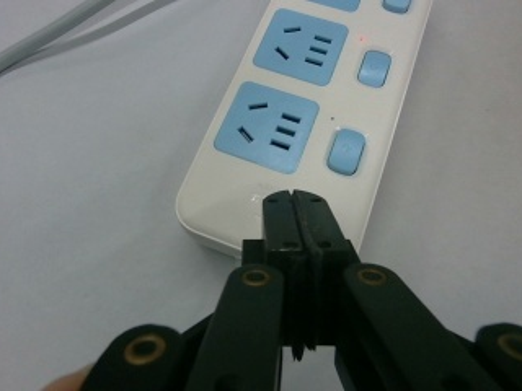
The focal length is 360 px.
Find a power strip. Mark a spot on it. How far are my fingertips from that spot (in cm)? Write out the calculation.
Where the fingertips would meet: at (292, 219), depth ≈ 11.4 cm
Power strip: at (299, 134), depth ≈ 14.0 cm
Ahead = object depth − fingertip depth = 14.0 − 11.4 = 2.6 cm
Right of the fingertips ≈ 0.5 cm
Down from the fingertips ≈ -3.2 cm
Distance = √(ahead² + right² + down²) = √(2.6² + 0.5² + (-3.2)²) = 4.2 cm
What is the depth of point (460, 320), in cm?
14.7
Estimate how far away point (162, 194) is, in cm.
16.5
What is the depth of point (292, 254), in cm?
7.8
